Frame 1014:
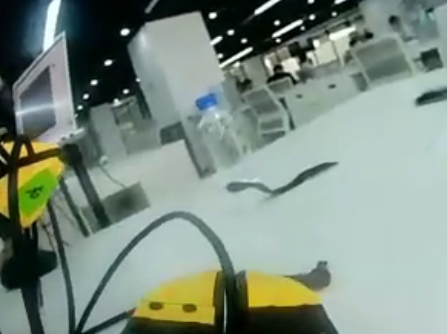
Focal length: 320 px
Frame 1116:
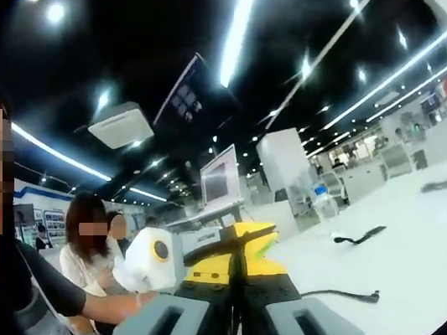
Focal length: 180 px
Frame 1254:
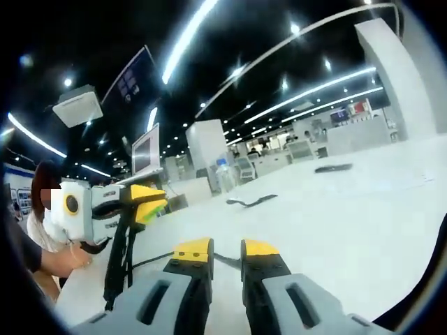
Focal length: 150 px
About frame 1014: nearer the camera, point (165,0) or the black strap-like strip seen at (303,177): the black strap-like strip seen at (303,177)
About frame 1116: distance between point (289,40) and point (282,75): 0.8 m
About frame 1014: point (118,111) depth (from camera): 5.1 m
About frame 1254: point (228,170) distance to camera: 0.5 m
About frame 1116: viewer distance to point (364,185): 2.0 m
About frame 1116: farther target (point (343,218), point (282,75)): point (282,75)
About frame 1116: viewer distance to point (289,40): 2.1 m
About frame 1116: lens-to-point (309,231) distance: 0.5 m
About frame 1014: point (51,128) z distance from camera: 0.7 m
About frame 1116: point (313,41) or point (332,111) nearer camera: point (313,41)
